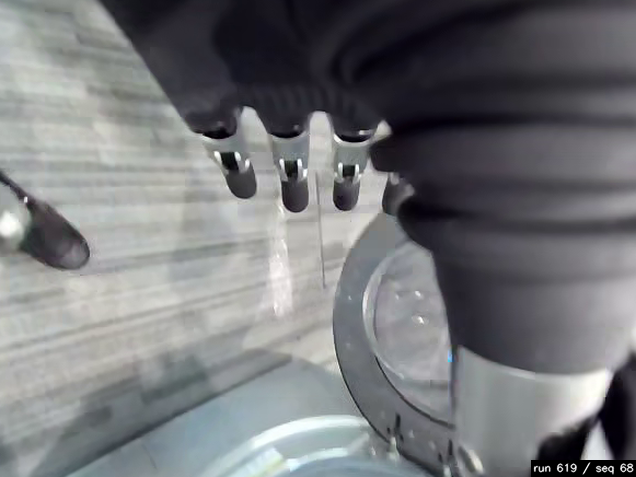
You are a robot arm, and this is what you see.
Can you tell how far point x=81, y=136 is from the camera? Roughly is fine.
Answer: Roughly 54 centimetres.
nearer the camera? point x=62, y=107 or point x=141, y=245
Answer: Point x=62, y=107.
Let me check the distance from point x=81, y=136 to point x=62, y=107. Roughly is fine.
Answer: Roughly 4 centimetres.
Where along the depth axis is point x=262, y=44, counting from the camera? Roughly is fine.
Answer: Roughly 7 centimetres.
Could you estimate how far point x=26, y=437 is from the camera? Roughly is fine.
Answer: Roughly 51 centimetres.
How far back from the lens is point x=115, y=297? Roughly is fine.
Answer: Roughly 58 centimetres.
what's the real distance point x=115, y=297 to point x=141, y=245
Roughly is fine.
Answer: Roughly 10 centimetres.
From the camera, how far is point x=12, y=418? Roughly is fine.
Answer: Roughly 50 centimetres.
